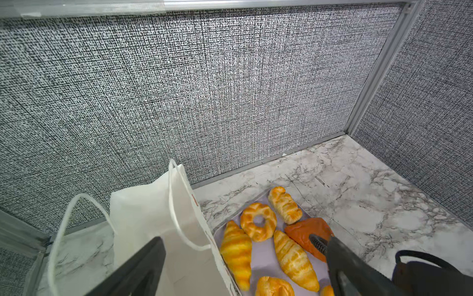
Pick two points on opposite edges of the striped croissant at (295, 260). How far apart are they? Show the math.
Real span ≈ 6.7 cm
Edge pixels: (281, 268), (306, 255)
Apparent span = √((306 - 281)² + (268 - 255)²) = 28 px
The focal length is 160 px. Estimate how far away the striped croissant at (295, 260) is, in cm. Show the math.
Depth = focal length × real span / apparent span = 160 × 6.7 / 28 = 38.3 cm
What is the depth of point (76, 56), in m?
0.293
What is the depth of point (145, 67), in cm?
34.7
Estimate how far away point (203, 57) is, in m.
0.382
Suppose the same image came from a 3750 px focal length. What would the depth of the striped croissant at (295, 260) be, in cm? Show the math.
Depth = focal length × real span / apparent span = 3750 × 6.7 / 28 = 897.3 cm
